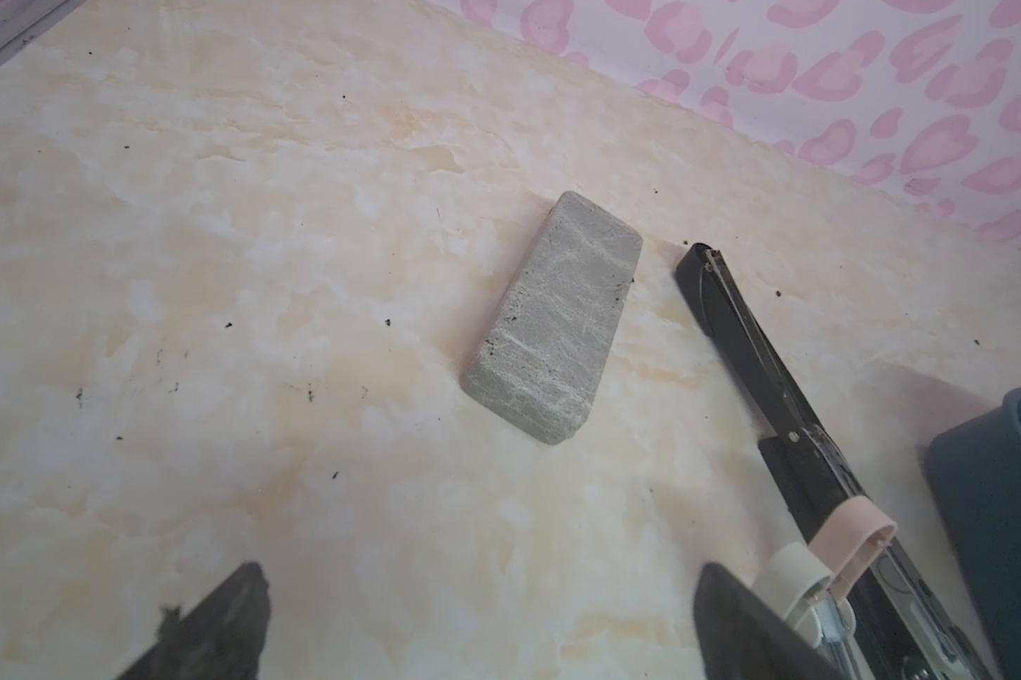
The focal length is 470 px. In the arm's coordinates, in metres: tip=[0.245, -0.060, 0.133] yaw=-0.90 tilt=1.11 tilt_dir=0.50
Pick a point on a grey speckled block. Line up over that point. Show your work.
Grey speckled block: at (533, 370)
Spot straight below the gripper: (375, 639)
Error right in the image ≈ 0.062 m
Error up in the image ≈ 0.108 m
Image right, in the arm's axes = (cos(yaw), sin(yaw)) = (cos(-0.90), sin(-0.90)) = (0.622, -0.783)
Image up, in the arm's axes = (-sin(yaw), cos(yaw)) = (0.783, 0.622)
Move = error right × image right + error up × image up = 0.062 × (0.622, -0.783) + 0.108 × (0.783, 0.622) = (0.123, 0.019) m
New position = tip + move = (0.245, -0.060) + (0.123, 0.019) = (0.368, -0.041) m
Distance to move = √(0.123² + 0.019²) = 0.124 m
Lined up already (within 0.02 m)? 0.124 ≥ 0.02, so no
